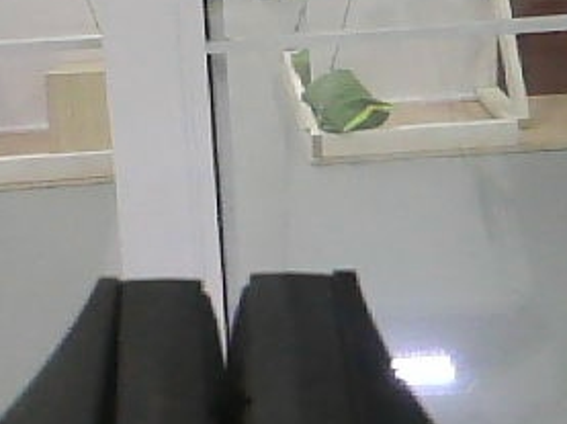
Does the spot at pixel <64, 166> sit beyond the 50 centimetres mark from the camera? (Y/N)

Y

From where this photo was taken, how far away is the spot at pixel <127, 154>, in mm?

It's 720 millimetres away.

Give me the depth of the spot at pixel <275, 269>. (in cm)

Roughly 81.0 centimetres from the viewpoint.

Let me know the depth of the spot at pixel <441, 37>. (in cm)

Estimated at 72.1 centimetres.

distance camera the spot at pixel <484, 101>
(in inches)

Looks like 29.2 inches.

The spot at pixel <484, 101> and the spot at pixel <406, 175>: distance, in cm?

About 7.8 centimetres.

